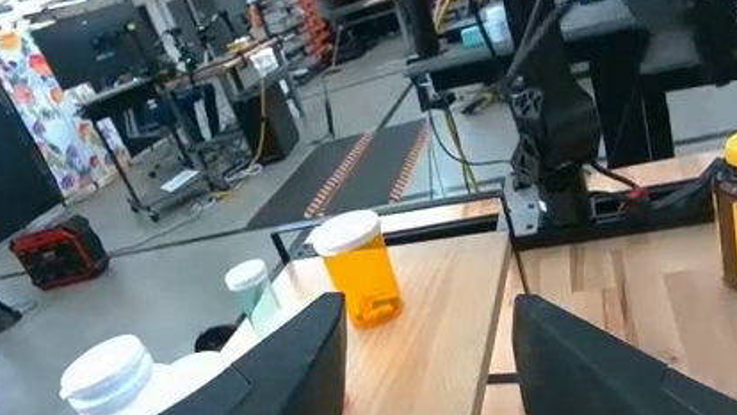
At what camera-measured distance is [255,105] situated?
4.327 m

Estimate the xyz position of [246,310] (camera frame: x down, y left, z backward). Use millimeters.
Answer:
(67, 78, -372)

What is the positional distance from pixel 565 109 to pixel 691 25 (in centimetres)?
19.5

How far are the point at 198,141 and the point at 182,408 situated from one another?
4.500 metres

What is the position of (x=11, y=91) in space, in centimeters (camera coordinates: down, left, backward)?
(-85.6, 264.0, -429.6)

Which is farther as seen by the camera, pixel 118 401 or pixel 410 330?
pixel 410 330

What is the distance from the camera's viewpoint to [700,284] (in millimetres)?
517

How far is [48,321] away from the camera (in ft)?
10.315

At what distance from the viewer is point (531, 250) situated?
66.5cm

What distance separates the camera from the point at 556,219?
0.654 meters

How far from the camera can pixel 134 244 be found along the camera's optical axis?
378.4 centimetres

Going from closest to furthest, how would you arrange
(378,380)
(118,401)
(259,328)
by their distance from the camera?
(118,401) → (378,380) → (259,328)

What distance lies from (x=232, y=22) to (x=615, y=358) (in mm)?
5019

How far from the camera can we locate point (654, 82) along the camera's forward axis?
94.0cm

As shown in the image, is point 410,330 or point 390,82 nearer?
point 410,330

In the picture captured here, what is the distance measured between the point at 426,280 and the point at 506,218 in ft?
1.060

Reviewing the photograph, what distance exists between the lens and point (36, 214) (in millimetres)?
4218

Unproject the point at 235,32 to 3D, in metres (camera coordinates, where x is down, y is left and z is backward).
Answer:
(-1.419, 1.078, -4.732)

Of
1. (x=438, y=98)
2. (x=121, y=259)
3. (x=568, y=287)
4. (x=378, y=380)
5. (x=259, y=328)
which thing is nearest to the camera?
(x=378, y=380)

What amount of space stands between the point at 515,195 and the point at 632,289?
0.729ft

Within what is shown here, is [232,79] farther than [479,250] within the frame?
Yes

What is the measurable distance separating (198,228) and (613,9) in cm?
309.0

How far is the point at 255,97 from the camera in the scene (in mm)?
4316
